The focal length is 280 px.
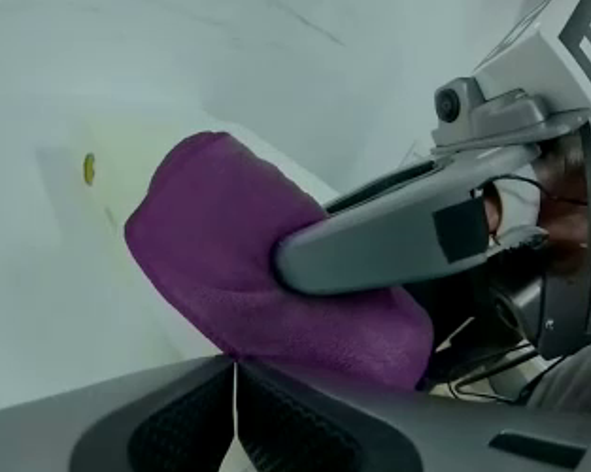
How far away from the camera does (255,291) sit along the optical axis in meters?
0.108

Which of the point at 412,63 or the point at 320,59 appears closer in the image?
the point at 320,59

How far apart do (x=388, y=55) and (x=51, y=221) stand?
1488 millimetres

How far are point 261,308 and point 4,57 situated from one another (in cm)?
57.4

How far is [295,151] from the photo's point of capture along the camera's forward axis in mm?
1124

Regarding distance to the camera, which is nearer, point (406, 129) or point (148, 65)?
point (148, 65)

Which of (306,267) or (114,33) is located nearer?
(306,267)

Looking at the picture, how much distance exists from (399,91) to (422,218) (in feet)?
5.798

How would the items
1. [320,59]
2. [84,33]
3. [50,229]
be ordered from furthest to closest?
[320,59]
[84,33]
[50,229]

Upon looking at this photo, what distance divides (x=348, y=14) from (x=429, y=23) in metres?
0.875

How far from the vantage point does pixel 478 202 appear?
9.0cm

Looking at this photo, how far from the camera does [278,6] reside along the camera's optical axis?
2.081ft

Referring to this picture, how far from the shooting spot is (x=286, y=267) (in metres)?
0.107

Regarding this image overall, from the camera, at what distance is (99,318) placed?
173 mm

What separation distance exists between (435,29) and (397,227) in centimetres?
199.8

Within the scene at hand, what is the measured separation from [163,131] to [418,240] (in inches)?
18.61

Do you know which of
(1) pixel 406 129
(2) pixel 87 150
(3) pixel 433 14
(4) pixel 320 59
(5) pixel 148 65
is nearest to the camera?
(2) pixel 87 150

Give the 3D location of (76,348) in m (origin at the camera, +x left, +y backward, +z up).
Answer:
(0.142, -0.149, -0.079)

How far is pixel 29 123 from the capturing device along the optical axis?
0.906 ft

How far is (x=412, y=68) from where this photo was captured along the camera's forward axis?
1516 mm

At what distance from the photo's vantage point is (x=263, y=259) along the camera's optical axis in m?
0.108

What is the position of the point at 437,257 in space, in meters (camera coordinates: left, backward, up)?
(-0.049, -0.097, -0.008)

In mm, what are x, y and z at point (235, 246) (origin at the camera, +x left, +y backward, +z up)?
(23, -106, -4)
